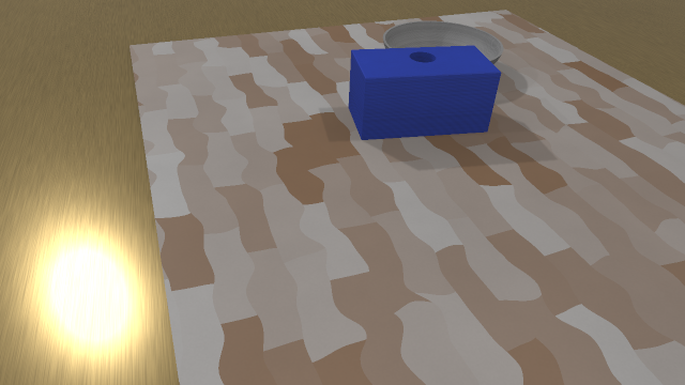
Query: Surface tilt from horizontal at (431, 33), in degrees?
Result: 60
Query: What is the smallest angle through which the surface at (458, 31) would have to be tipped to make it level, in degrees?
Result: 66
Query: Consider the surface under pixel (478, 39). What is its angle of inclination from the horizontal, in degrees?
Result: 65
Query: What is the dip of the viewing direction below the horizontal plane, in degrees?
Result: 37
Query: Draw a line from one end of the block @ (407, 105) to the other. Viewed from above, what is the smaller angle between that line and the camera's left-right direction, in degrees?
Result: 10
